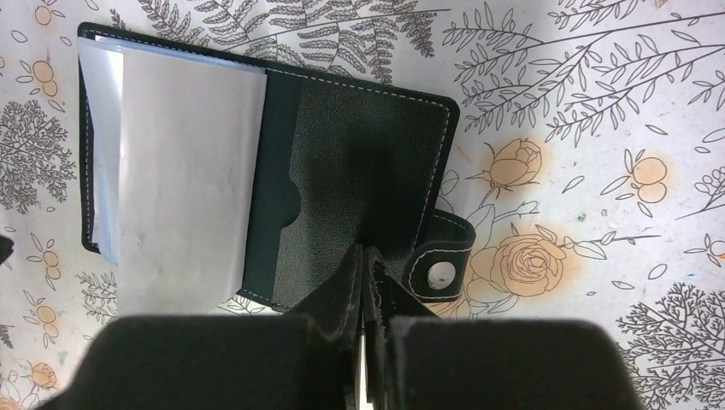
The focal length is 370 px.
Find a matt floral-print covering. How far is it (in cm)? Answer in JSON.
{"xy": [582, 80], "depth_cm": 12.5}
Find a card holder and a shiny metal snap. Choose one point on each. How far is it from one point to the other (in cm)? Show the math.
Card holder: pixel (356, 134), depth ≈ 14.2 cm
Shiny metal snap: pixel (441, 272), depth ≈ 14.7 cm
Difference in the image plane ≈ 6.4 cm
Depth difference = 14.7 - 14.2 = 0.5 cm
Total distance = sqrt(difference in the image plane^2 + depth difference^2) = sqrt(6.4^2 + 0.5^2) = 6.4 cm
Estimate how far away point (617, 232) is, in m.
0.134
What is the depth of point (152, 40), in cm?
15.4
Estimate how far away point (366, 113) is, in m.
0.139
